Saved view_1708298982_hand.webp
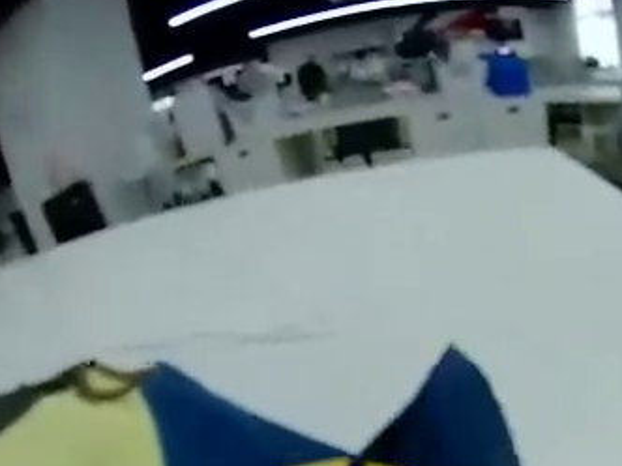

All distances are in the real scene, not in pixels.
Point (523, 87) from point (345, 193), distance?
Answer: I get 1907 millimeters.
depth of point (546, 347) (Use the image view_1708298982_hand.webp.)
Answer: About 266 millimeters.
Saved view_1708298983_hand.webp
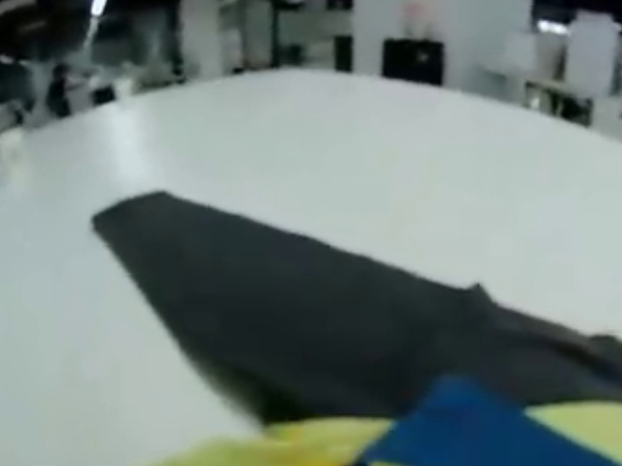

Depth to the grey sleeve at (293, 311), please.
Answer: 217 millimeters, roughly.
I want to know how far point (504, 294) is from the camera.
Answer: It's roughly 224 millimeters from the lens.
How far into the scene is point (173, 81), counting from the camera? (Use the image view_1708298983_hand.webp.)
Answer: It's 4790 millimeters away.
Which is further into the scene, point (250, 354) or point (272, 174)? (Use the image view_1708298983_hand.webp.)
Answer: That's point (272, 174).
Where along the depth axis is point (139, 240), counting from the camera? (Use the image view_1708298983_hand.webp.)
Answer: Looks like 306 millimeters.
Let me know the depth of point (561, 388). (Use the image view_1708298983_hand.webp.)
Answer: Close to 148 millimeters.
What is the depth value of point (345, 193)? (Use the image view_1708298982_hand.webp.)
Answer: Looks like 783 millimeters.
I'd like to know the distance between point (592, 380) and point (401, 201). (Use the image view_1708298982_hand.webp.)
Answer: Approximately 472 millimeters.
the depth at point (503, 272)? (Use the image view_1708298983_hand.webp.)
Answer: Somewhere near 245 millimeters.
